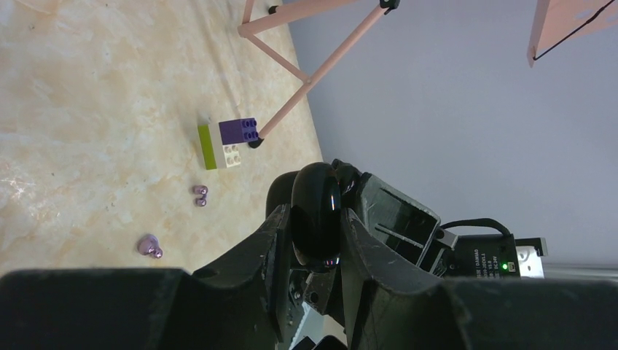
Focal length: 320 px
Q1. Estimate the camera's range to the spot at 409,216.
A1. 203 mm

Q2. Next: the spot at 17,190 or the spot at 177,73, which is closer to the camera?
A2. The spot at 17,190

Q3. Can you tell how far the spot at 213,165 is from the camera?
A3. 452 mm

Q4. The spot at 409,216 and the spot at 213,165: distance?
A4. 326 mm

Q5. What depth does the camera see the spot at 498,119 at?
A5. 728 mm

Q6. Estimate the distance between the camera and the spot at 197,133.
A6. 449 mm

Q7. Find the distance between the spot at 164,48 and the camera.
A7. 406 mm

